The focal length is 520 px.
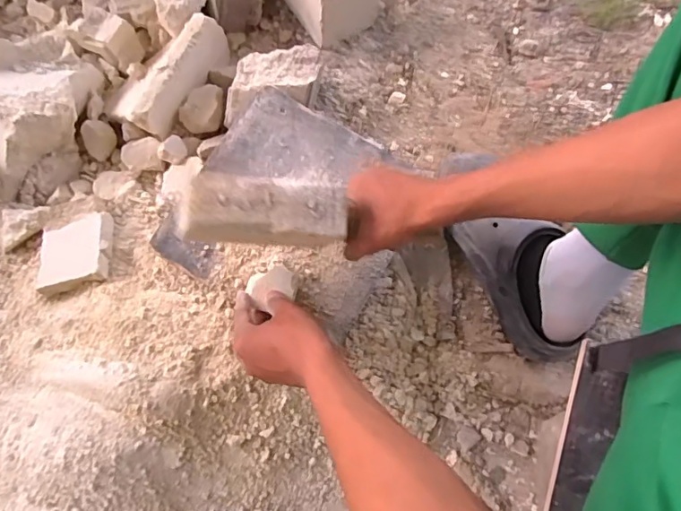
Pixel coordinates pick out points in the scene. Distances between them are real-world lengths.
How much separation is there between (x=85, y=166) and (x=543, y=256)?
577 mm

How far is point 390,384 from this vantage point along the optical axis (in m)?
0.588

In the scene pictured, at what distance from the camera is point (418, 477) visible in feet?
0.958

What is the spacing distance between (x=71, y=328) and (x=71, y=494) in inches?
6.40

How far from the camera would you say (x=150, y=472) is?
49.3cm

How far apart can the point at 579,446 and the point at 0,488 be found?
563mm

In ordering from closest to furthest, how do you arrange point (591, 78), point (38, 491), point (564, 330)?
1. point (38, 491)
2. point (564, 330)
3. point (591, 78)

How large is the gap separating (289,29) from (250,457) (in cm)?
58.3

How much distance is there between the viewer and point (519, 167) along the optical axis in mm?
401

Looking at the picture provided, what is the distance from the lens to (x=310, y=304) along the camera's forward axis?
1.879ft

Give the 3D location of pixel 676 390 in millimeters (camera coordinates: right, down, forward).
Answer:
(233, 93, 355)

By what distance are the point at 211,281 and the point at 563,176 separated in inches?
14.74

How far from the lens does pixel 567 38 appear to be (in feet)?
2.467

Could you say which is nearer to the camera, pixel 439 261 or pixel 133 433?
pixel 133 433

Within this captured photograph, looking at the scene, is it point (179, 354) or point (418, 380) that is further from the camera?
point (418, 380)

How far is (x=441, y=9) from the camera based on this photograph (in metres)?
0.761

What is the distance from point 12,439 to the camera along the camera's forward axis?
51.7 cm

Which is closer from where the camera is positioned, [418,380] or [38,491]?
[38,491]

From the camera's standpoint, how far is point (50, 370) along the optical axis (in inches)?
21.13

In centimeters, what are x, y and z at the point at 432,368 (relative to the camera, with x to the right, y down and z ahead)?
(11.2, 13.7, 63.0)

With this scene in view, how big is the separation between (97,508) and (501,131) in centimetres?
64.7

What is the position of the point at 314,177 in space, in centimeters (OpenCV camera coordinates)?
(-3.1, -9.1, 60.9)

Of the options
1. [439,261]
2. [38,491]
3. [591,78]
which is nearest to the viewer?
[38,491]
